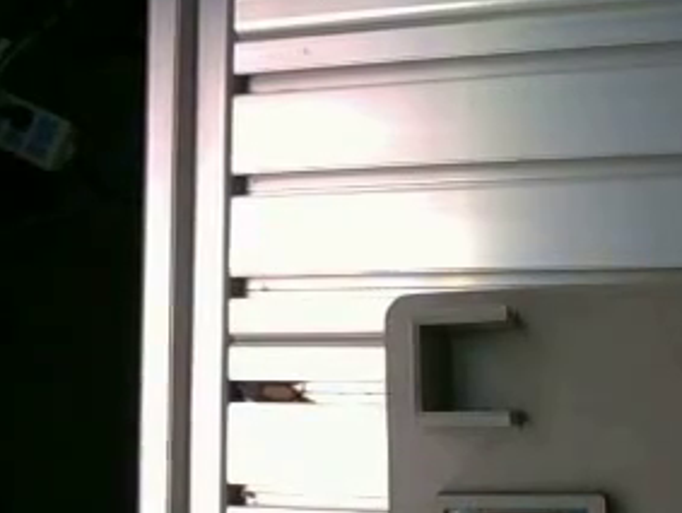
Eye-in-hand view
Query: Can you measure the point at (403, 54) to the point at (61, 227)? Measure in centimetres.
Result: 110.9 cm
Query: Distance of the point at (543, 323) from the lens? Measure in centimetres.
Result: 32.1 cm
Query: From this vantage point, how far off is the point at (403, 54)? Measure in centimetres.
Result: 35.6 cm
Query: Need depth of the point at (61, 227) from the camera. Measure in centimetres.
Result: 138.0 cm
